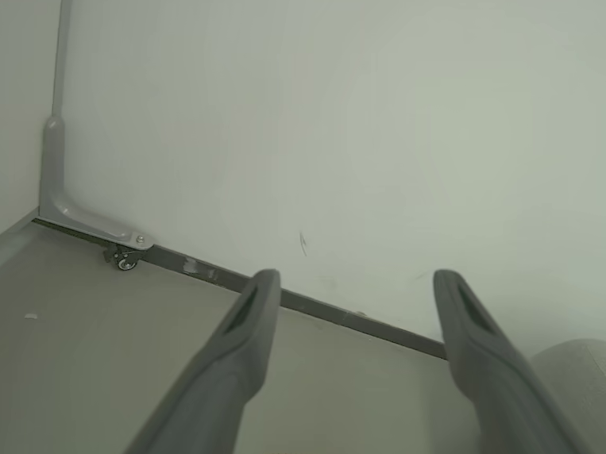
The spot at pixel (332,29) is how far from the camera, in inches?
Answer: 25.3 in
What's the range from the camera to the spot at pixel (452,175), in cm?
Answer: 72.0 cm
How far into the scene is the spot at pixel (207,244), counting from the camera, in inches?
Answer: 33.5 in
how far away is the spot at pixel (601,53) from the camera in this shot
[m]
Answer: 0.581 m
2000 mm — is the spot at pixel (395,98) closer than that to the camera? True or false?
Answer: true
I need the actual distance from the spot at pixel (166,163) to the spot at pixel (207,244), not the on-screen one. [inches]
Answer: 7.1 in
